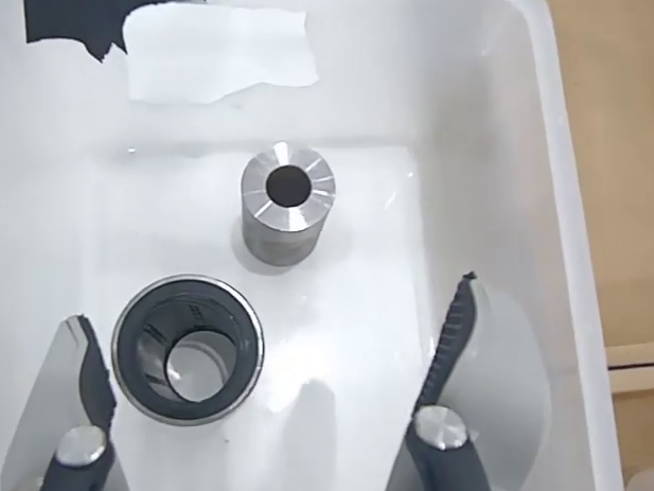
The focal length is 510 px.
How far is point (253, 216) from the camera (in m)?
0.201
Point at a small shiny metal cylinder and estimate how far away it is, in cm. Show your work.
Pixel: (285, 182)
Edges: (242, 204), (333, 204)
Apparent size = 333 − 242 = 91 px
Actual size ≈ 3.6 cm
Distance from the camera = focal length × actual size / apparent size = 510 × 3.6 / 91 = 20.2 cm
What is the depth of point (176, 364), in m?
0.238
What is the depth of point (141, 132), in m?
0.241
